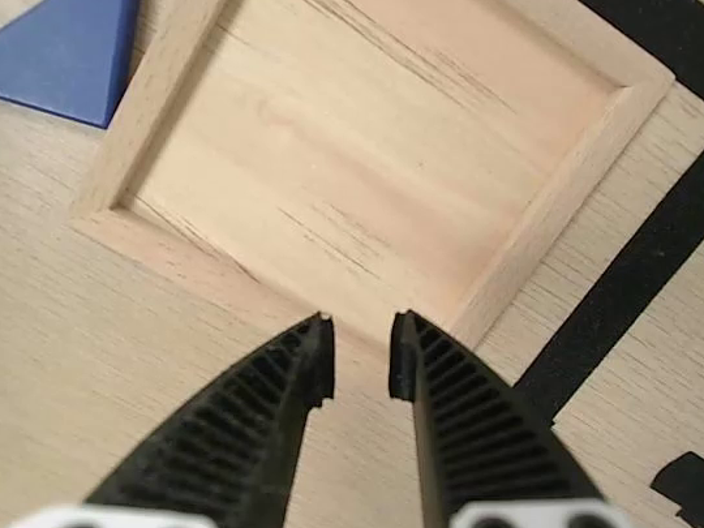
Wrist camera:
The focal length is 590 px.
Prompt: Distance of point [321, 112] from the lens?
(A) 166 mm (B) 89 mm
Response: A

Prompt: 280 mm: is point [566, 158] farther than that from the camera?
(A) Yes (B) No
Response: B

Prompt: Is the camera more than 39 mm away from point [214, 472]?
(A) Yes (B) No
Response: A

